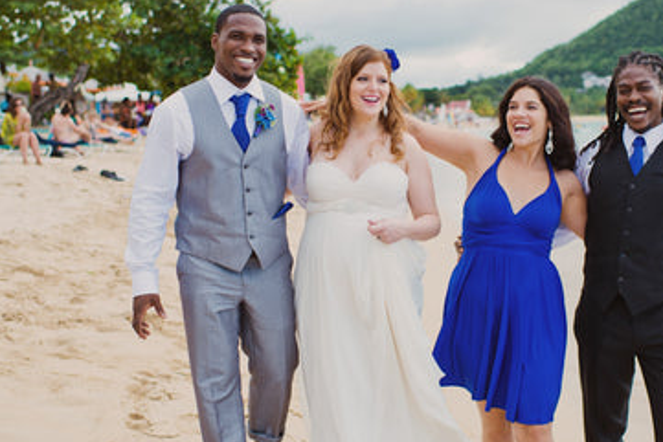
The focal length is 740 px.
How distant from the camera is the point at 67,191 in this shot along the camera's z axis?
12633 millimetres

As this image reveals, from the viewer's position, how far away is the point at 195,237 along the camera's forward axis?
3.40 m

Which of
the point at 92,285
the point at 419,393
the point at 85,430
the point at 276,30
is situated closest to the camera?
the point at 419,393

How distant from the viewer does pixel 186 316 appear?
3.44m

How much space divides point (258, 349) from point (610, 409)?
164 cm

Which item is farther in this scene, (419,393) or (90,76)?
(90,76)

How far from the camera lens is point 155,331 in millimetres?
6325

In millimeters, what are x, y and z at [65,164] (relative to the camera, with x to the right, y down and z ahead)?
(-5782, -1241, 16767)

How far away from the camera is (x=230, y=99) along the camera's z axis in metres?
3.47

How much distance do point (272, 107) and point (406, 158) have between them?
681 millimetres

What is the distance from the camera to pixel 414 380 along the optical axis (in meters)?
3.36

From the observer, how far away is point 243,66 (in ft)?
11.5

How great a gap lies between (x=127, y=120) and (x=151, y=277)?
31.8m

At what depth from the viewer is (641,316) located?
3.09 m

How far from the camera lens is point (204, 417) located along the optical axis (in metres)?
3.39

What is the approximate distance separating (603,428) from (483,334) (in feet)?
2.32

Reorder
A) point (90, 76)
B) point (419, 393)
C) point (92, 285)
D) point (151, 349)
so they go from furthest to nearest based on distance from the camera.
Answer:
point (90, 76) → point (92, 285) → point (151, 349) → point (419, 393)

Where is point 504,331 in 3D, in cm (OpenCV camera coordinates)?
(76, 49, 323)

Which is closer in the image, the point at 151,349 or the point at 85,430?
the point at 85,430

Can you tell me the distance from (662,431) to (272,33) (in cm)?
1156

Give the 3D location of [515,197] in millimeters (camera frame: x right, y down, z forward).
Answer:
(839, -109, 3344)

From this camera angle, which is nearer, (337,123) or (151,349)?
(337,123)

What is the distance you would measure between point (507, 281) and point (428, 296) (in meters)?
5.96
